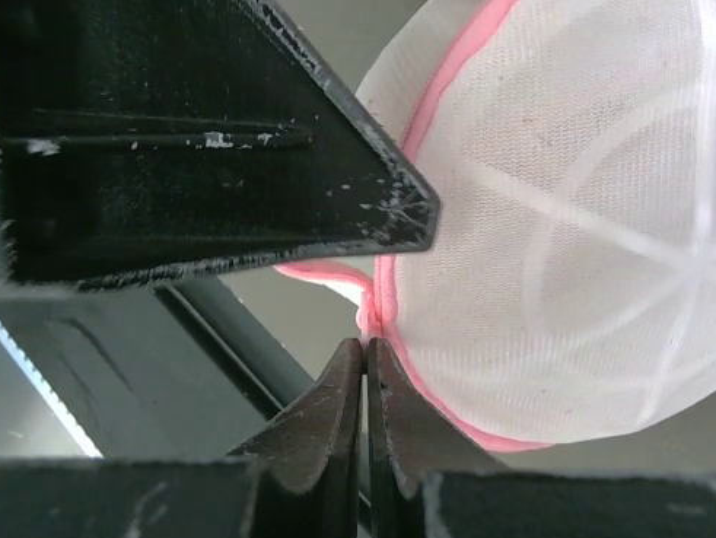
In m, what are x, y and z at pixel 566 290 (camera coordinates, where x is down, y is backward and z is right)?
(0.006, -0.146, 0.054)

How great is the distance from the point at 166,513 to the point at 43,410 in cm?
44.6

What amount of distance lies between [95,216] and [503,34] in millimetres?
94

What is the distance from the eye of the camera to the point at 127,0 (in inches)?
3.40

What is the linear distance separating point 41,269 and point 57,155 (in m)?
0.018

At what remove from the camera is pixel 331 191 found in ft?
0.369

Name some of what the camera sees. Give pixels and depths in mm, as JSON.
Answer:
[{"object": "laundry bag", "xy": [614, 210], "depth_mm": 138}]

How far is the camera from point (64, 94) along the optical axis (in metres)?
0.088

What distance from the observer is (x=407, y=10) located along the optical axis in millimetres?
286

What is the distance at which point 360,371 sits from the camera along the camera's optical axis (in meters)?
0.120

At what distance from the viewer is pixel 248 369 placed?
0.350 meters

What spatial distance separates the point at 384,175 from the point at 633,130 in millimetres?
64

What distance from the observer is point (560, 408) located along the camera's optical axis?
16.2 centimetres

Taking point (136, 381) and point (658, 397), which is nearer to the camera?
point (658, 397)

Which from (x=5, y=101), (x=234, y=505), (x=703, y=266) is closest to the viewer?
(x=234, y=505)

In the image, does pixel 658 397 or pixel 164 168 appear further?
pixel 658 397

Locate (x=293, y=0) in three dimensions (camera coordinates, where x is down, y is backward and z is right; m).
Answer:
(-0.147, -0.313, -0.035)

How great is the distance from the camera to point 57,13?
3.30 inches
